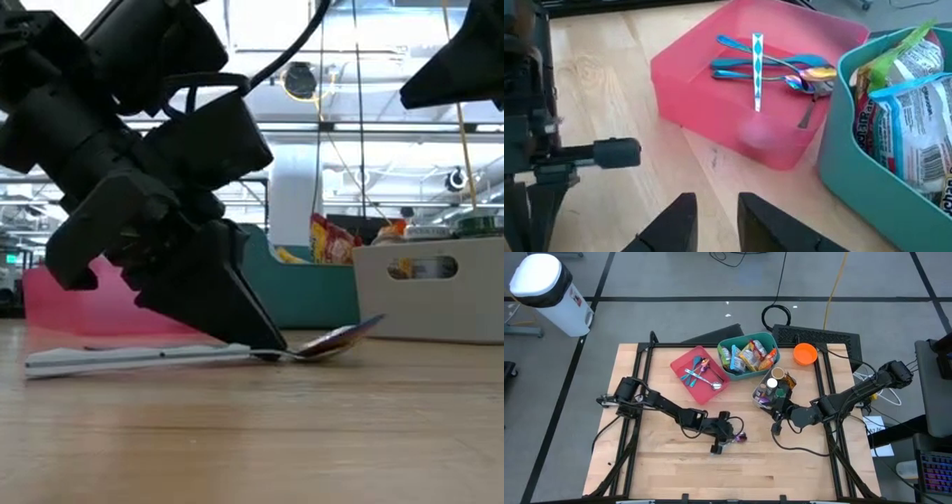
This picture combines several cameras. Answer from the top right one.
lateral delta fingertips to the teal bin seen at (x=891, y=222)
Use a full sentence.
Laterally, the teal bin seen at (x=891, y=222) lies away from the gripper tips by 6.6 inches to the right.
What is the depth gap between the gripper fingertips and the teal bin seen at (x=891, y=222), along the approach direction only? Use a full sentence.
The approach-axis offset between the TCP and the teal bin seen at (x=891, y=222) is 6.7 inches.
